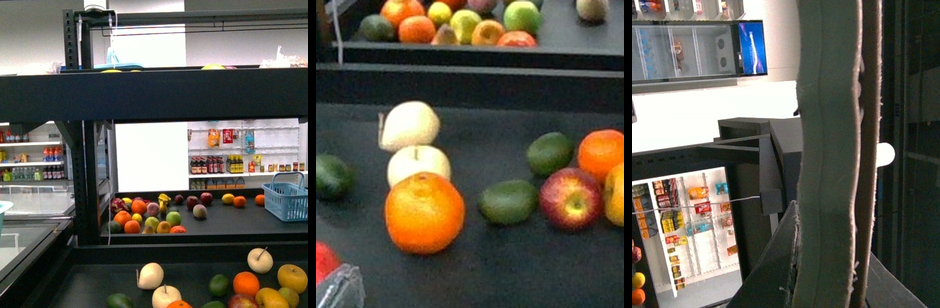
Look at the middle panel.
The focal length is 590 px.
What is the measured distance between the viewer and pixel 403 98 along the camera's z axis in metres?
1.095

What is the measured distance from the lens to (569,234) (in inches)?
29.59

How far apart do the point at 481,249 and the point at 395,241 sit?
105 millimetres

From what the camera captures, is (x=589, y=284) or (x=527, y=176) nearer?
(x=589, y=284)

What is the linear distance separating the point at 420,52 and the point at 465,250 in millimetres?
545

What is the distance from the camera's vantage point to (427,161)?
80.4 centimetres

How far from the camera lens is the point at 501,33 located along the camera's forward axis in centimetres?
131.8

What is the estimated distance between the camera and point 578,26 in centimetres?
156.7

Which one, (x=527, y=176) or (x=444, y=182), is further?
(x=527, y=176)

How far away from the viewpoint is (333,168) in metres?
0.836

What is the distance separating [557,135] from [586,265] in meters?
0.246

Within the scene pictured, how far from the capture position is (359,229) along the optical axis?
80.0 cm

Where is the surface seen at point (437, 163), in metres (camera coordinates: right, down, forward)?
(-0.042, 0.012, 0.810)

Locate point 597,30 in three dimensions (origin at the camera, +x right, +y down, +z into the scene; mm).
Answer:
(338, -327, 1537)

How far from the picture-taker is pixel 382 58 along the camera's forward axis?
1202 millimetres

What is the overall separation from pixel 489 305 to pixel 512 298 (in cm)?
2.9

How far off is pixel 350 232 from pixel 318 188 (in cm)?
8.4

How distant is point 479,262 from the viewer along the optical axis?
72.7 centimetres

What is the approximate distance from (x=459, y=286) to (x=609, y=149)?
0.293 meters

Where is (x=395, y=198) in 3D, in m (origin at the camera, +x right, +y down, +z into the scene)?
(-0.086, 0.053, 0.723)
